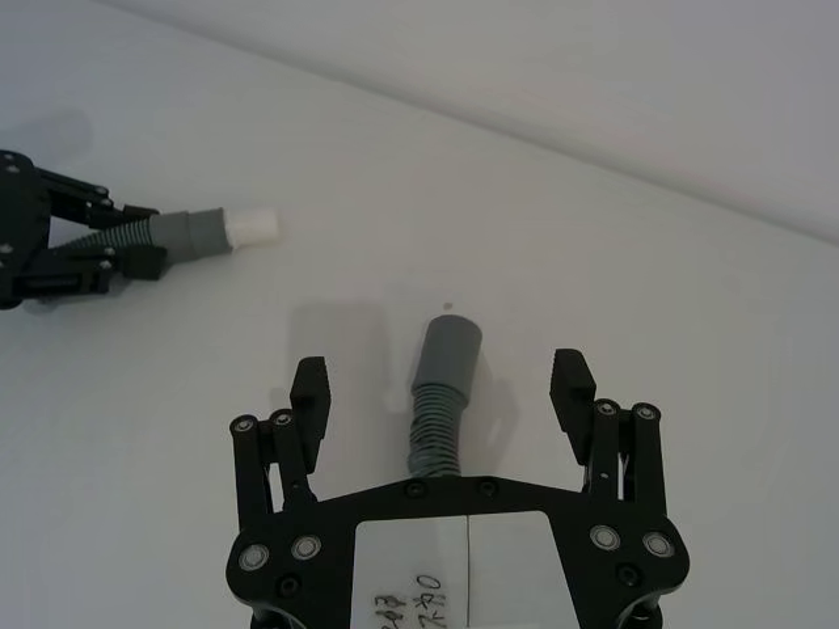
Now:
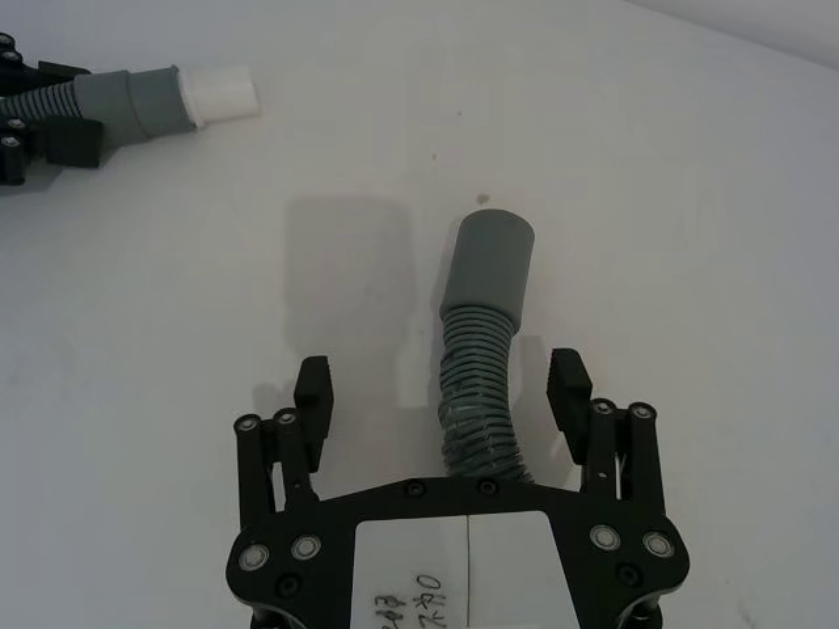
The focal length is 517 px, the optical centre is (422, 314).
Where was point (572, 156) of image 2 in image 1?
[511, 274]
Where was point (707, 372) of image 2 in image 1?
hidden
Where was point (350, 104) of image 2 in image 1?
[347, 234]
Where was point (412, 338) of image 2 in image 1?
[389, 408]
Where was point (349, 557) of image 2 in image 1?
on the gripper
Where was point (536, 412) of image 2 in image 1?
[480, 463]
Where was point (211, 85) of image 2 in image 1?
[246, 222]
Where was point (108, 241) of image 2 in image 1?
[164, 334]
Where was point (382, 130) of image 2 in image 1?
[370, 254]
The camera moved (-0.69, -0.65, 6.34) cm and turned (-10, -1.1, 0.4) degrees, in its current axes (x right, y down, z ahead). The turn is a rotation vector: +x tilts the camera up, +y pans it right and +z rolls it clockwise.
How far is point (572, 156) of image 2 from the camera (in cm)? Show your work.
Same point in image 1: (511, 274)
Lens distortion: small
Corrected for the turn = (511, 274) rotated by (10, 1.1, -0.4) degrees = (523, 180)
Disparity in x = 523 - 572 = -49 px
Pixels from centre = 523 - 422 = 101 px
Depth = (focal length × move right - pixels from centre × move ahead) / disparity = (517 × (-0.69) - 101 × 6.34) / (-49) = (-356.73 - 640.34) / (-49) = -997.07 / (-49) = 20.3 cm
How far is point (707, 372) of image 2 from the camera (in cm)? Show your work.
Same point in image 1: hidden, so can't triangulate
Depth by eye ≈ 17.3 cm
